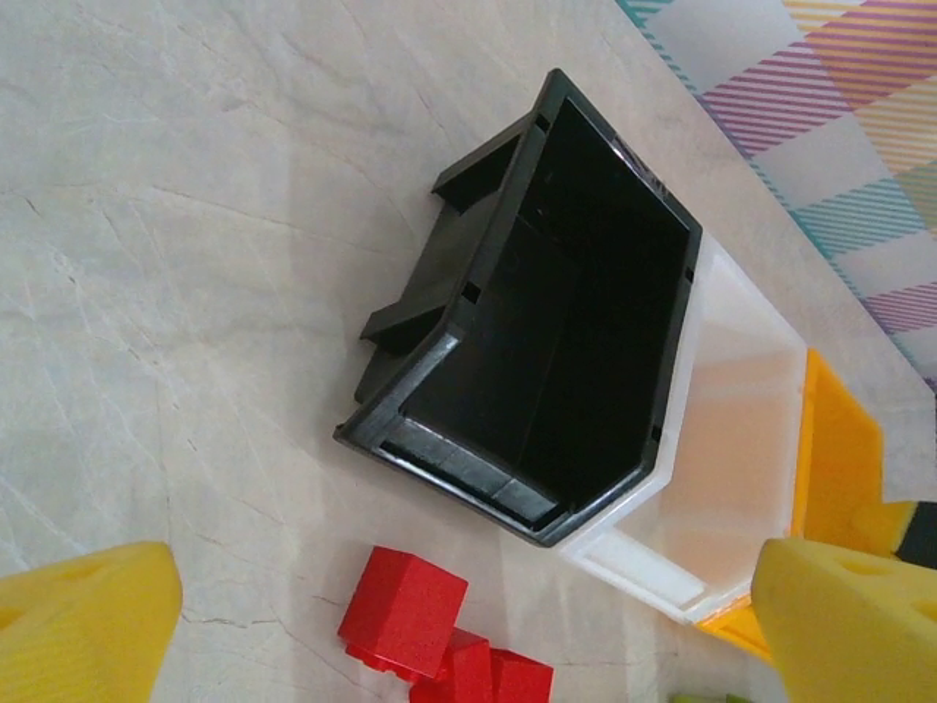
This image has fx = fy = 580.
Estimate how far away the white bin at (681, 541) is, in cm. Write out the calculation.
Physical size ≈ 18.5 cm
Edges: (644, 601), (777, 312)
Apparent size = √((777 - 644)² + (601 - 312)²) = 318 px
Distance from the camera = focal length × physical size / apparent size = 580 × 18.5 / 318 = 33.7 cm
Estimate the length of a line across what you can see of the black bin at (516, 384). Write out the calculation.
Physical size ≈ 18.1 cm
Edges: (459, 498), (630, 151)
Apparent size = √((630 - 459)² + (498 - 151)²) = 387 px
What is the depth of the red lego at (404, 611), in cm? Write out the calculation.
Physical size ≈ 4.2 cm
Edges: (380, 669), (425, 563)
Apparent size = √((425 - 380)² + (669 - 563)²) = 115 px
Distance from the camera = focal length × physical size / apparent size = 580 × 4.2 / 115 = 21.2 cm
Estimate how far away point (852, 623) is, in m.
0.071
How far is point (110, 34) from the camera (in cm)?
22.0
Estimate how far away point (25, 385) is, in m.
0.187
